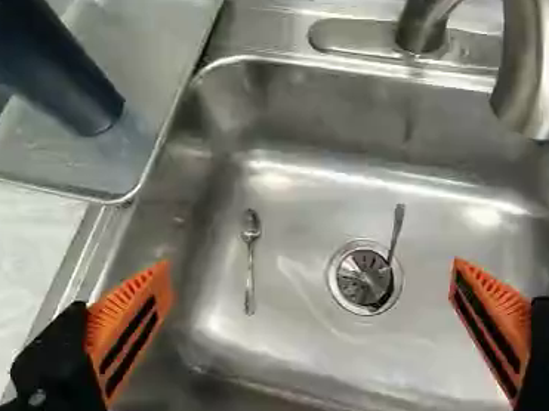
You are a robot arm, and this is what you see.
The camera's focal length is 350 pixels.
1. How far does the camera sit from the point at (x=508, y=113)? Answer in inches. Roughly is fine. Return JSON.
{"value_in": 7}
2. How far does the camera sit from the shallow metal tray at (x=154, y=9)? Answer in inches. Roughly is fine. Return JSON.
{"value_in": 19}
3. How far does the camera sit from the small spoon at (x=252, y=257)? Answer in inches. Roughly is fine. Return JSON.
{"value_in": 22}
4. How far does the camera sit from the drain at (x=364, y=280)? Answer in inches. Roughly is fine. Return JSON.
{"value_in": 21}
